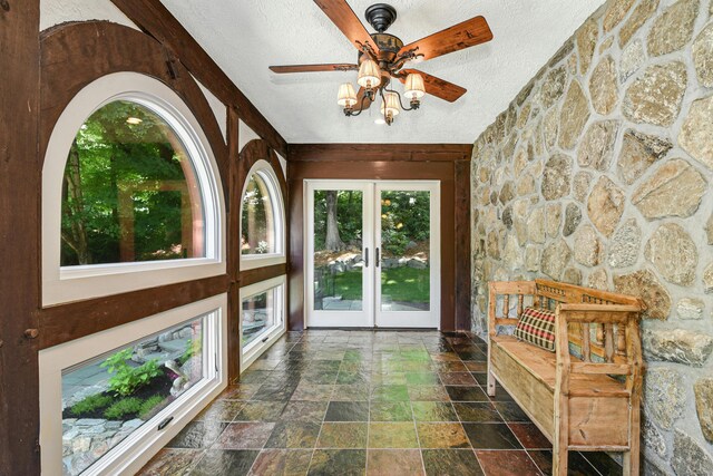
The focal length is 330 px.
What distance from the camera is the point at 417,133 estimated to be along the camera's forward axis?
4145 millimetres

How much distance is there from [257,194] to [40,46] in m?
2.66

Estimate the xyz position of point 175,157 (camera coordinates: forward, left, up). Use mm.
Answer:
(2357, 1293, 573)

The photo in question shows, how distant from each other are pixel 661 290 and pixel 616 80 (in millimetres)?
1191

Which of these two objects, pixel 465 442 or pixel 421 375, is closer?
pixel 465 442

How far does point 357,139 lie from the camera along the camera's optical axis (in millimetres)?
4480

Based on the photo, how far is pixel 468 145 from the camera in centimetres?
461

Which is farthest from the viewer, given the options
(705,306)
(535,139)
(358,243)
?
(358,243)

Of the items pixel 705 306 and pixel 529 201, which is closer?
pixel 705 306

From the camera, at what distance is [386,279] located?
4.79 metres

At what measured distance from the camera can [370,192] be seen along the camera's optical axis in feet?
15.5

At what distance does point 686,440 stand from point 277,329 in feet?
12.6

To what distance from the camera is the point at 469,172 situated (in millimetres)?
4648

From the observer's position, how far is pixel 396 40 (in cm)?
189

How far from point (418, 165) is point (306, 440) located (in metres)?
3.64

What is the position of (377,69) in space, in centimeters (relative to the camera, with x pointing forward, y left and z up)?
(176, -11, 90)

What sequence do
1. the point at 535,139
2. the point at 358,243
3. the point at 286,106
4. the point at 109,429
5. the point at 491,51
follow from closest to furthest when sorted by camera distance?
the point at 109,429, the point at 491,51, the point at 535,139, the point at 286,106, the point at 358,243

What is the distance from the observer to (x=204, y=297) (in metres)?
2.49

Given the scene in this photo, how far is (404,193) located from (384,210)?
14.8 inches

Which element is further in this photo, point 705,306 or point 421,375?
point 421,375

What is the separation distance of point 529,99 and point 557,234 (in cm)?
126

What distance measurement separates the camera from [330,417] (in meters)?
2.36

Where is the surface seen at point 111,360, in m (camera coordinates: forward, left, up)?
(1.75, 1.29, -0.65)
